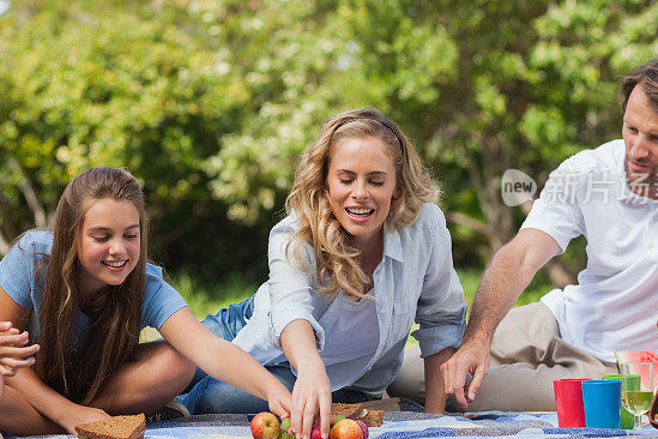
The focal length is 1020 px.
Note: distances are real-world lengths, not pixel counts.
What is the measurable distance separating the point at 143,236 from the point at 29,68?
7105 mm

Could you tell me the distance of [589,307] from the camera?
15.6 ft

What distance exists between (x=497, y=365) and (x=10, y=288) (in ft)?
7.50

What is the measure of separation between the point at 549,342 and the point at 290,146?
5494 millimetres

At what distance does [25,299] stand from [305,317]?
1088 millimetres

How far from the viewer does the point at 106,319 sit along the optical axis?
401 centimetres

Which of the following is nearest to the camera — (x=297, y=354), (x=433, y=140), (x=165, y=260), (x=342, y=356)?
(x=297, y=354)

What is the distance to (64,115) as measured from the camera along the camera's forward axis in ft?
34.7

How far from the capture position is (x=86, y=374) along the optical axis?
4044 millimetres

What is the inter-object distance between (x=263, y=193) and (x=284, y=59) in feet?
4.81

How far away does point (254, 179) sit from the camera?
1098cm

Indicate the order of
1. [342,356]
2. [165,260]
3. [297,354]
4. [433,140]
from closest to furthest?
[297,354]
[342,356]
[433,140]
[165,260]

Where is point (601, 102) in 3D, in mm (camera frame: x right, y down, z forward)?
(2592, -1116, 9818)

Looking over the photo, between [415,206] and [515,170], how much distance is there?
6.57m

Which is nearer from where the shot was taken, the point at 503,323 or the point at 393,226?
the point at 393,226

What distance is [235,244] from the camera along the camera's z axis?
13.2 m

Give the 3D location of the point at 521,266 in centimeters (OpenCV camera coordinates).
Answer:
(85, 21, 453)

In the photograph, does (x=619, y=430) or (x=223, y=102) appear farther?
(x=223, y=102)

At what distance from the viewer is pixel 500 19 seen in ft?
32.9

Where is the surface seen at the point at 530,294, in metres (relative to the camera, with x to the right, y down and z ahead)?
(2.00, 0.74, 10.29)

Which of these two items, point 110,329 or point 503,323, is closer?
point 110,329

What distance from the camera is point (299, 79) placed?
1027cm

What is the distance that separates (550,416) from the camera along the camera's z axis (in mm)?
4410
